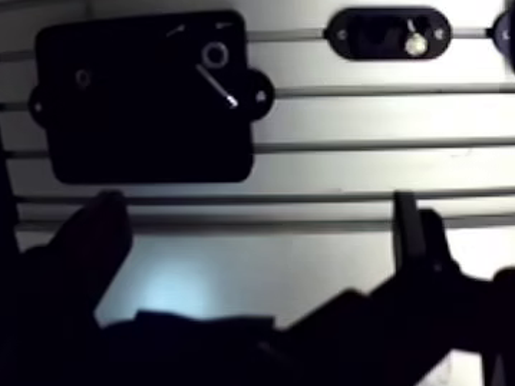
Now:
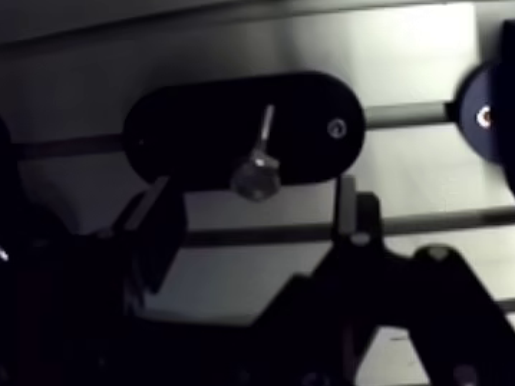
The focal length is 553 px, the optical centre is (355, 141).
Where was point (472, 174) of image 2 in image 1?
[497, 64]
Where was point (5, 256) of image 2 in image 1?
[235, 103]
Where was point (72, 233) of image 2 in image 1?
[275, 87]
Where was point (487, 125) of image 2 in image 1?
[507, 38]
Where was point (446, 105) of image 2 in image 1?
[487, 30]
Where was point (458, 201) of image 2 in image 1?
[489, 78]
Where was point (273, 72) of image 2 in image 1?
[408, 5]
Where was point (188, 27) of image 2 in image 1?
out of view
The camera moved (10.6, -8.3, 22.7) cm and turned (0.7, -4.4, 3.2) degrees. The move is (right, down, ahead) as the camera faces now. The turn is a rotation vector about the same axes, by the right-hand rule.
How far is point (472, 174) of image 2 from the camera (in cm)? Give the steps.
Same point in image 1: (497, 64)
Lens distortion: small
Without the rotation = (497, 64) rotated by (-0.7, 4.4, -3.2) degrees = (538, 60)
Parallax in y = 60 - 174 = -114 px
Pixels from centre = 60 - 141 = -81 px
Depth = (focal length * move down - pixels from centre * move ahead) / parallax = (553 * (-8.3) - (-81) * 22.7) / (-114) = (-4589.9 - (-1838.7)) / (-114) = -2751.2 / (-114) = 24.1 cm
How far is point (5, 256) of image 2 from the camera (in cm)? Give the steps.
Same point in image 1: (235, 103)
Lens distortion: too large to triangulate
Estimated depth: about 23.5 cm
